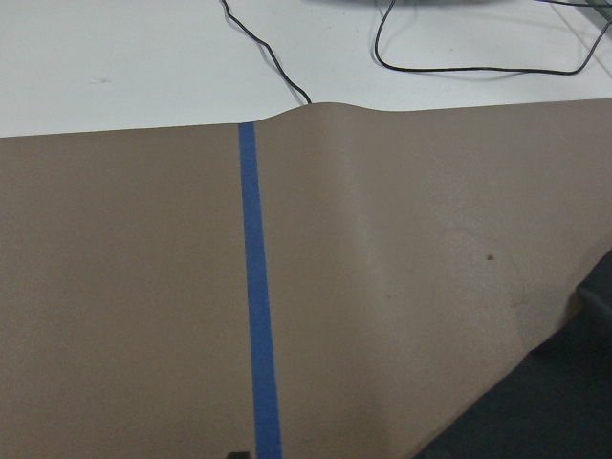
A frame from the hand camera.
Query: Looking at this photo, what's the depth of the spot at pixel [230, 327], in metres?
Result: 0.21 metres
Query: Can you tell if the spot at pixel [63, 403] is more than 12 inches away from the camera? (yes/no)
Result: no
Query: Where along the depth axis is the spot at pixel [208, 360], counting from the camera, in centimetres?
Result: 20 centimetres
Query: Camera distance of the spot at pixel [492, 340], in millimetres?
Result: 207 millimetres
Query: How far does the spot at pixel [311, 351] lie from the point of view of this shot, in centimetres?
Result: 20 centimetres
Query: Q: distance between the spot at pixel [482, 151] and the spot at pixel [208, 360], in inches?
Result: 8 inches
